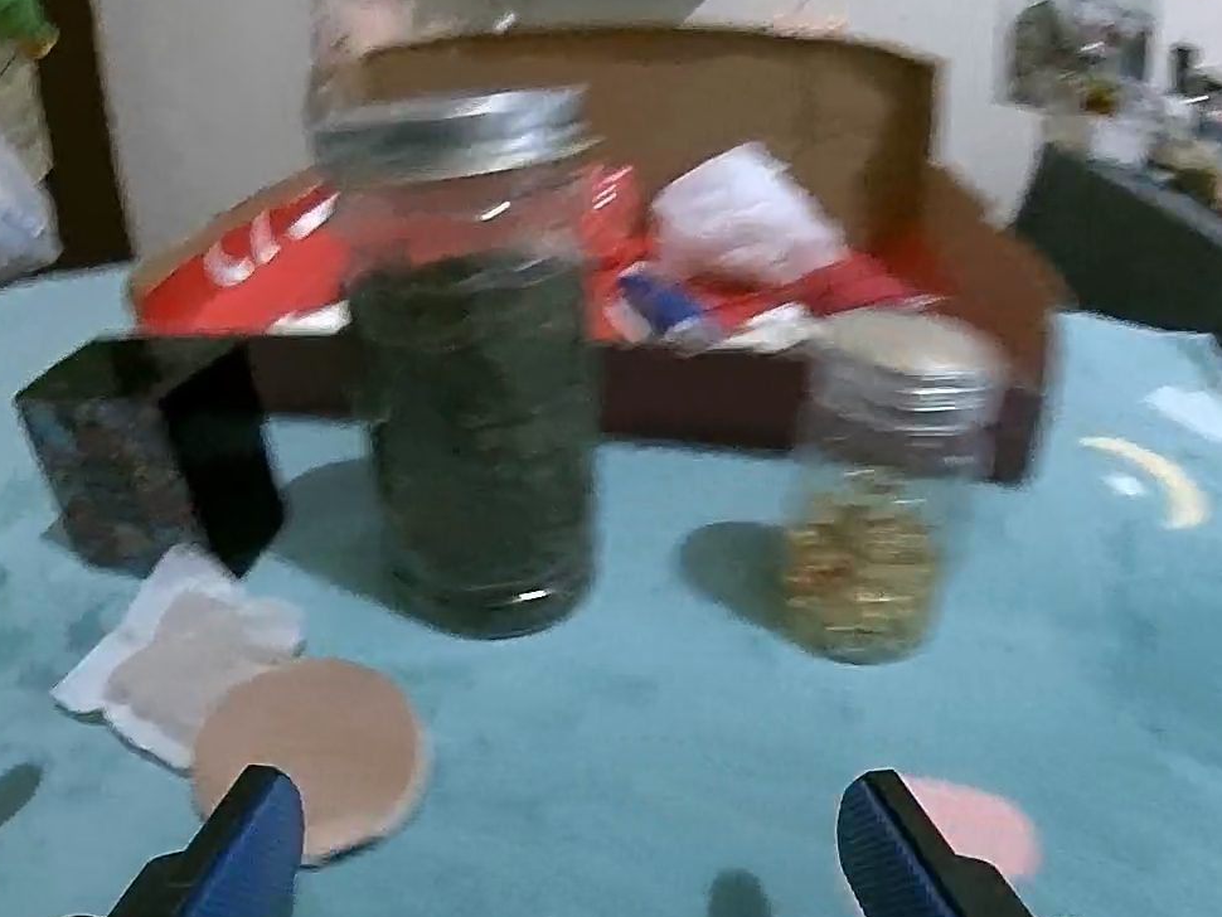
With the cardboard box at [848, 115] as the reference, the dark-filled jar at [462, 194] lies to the left in the picture.
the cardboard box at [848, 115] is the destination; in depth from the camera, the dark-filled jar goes farther
